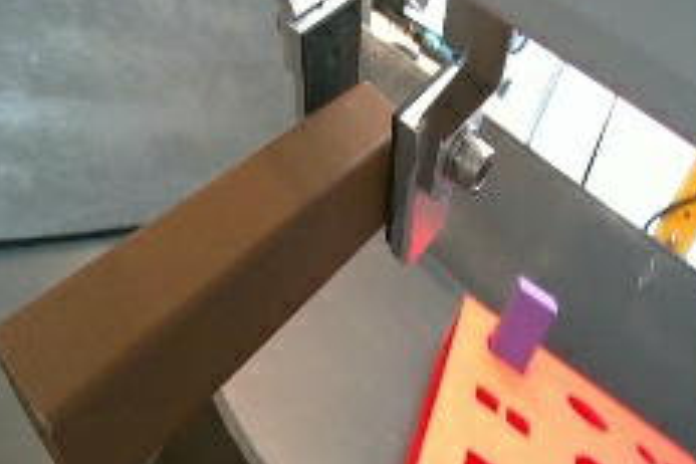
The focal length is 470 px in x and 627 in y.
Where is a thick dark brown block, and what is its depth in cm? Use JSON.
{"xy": [106, 363], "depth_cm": 8.1}
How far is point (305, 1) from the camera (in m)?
0.128
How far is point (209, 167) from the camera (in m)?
0.456
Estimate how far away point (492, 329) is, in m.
0.425
